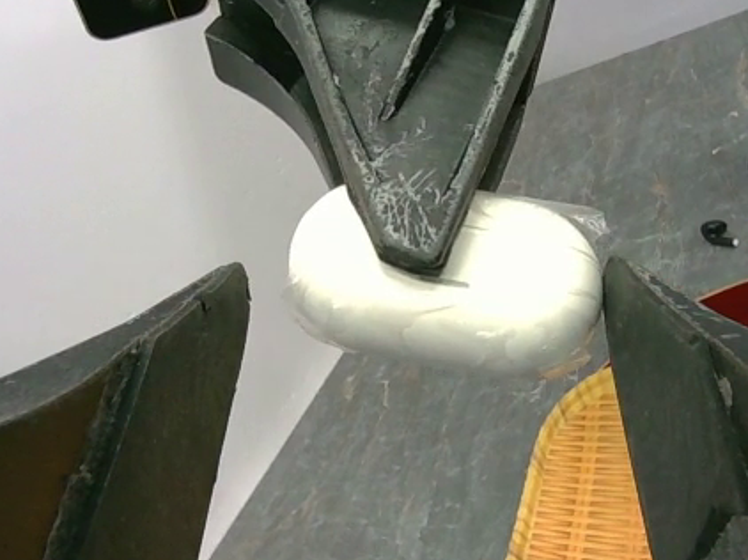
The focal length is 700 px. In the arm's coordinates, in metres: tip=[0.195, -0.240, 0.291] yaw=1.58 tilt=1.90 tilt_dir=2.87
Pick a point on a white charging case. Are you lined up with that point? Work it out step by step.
White charging case: at (514, 305)
Going straight down, the gripper lands at: (428, 278)
Offset right in the image ≈ 0.016 m
Offset up in the image ≈ -0.015 m
Image right, in the arm's axes = (cos(yaw), sin(yaw)) = (cos(1.58), sin(1.58)) = (-0.009, 1.000)
Image up, in the arm's axes = (-sin(yaw), cos(yaw)) = (-1.000, -0.009)
Move = offset right · image right + offset up · image up = 0.016 · (-0.009, 1.000) + (-0.015) · (-1.000, -0.009) = (0.015, 0.016) m
New position = tip + move = (0.195, -0.240) + (0.015, 0.016) = (0.210, -0.224) m
Distance to move = √(0.015² + 0.016²) = 0.022 m
Lined up (within 0.02 m)? 0.022 ≥ 0.02, so no
